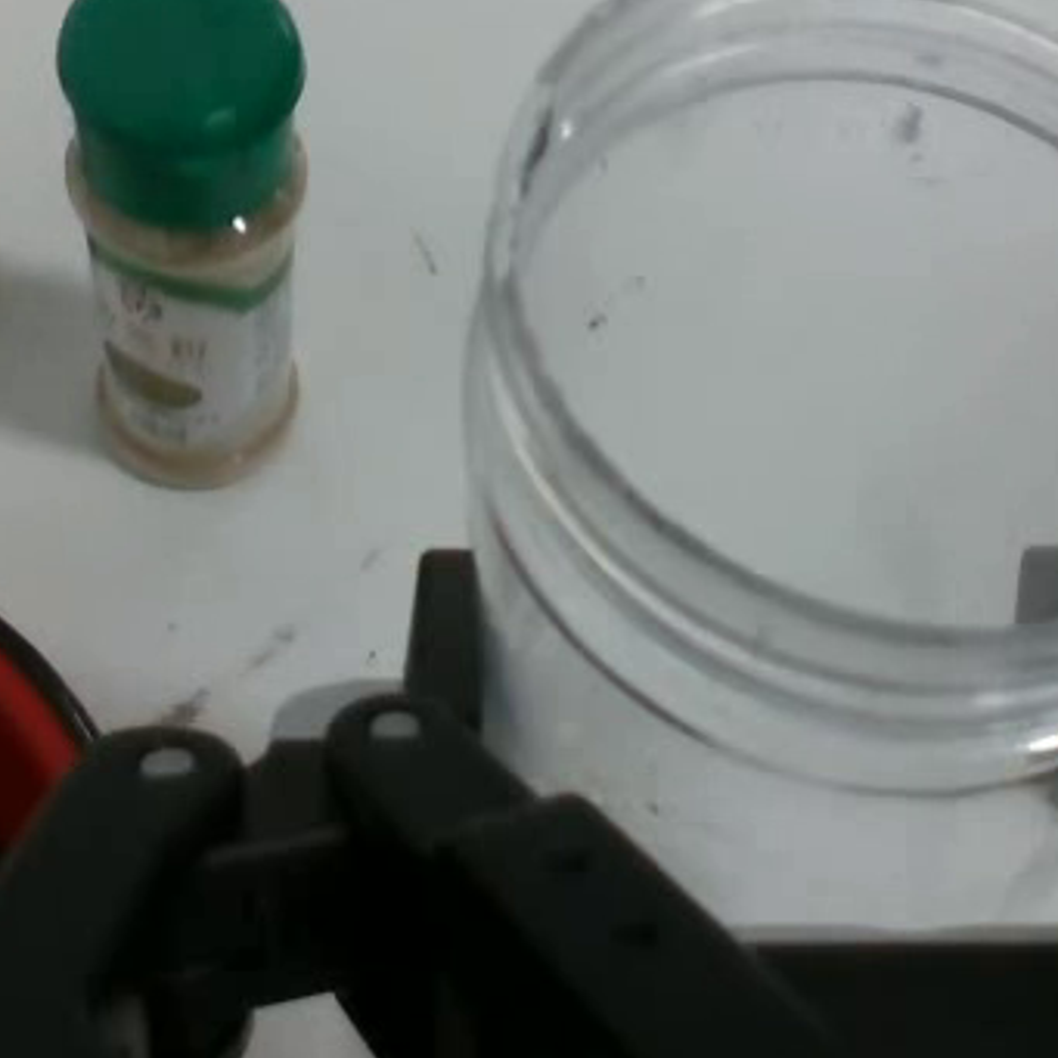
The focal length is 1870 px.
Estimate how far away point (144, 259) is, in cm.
29.5
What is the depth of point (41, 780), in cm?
26.3
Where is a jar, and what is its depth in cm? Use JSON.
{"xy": [181, 51], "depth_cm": 27.5}
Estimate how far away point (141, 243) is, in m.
0.291
